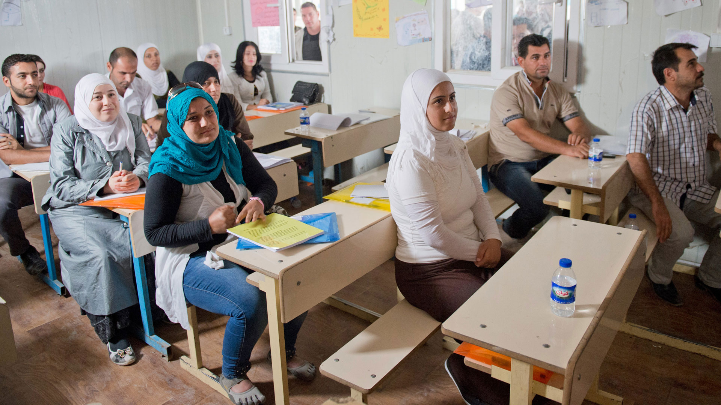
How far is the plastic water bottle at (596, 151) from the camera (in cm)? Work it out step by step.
Edges: (596, 137), (594, 168)
Real size ≈ 15.4 cm
Apparent size = √((596 − 594)² + (168 − 137)²) = 31 px
Focal length ≈ 550 px
Depth = focal length × real size / apparent size = 550 × 15.4 / 31 = 273.2 cm
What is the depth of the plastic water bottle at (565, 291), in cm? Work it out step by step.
Edges: (565, 258), (561, 316)
Real size ≈ 15.1 cm
Apparent size = √((565 − 561)² + (316 − 258)²) = 58 px
Depth = focal length × real size / apparent size = 550 × 15.1 / 58 = 143.2 cm
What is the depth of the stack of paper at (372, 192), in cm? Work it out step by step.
Edges: (351, 193), (388, 196)
Real size ≈ 15.8 cm
Apparent size = √((388 − 351)² + (196 − 193)²) = 37 px
Depth = focal length × real size / apparent size = 550 × 15.8 / 37 = 234.9 cm
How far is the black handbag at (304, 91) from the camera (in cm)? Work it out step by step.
Edges: (291, 90), (321, 97)
Real size ≈ 25.2 cm
Apparent size = √((321 − 291)² + (97 − 90)²) = 31 px
Depth = focal length × real size / apparent size = 550 × 25.2 / 31 = 447.1 cm
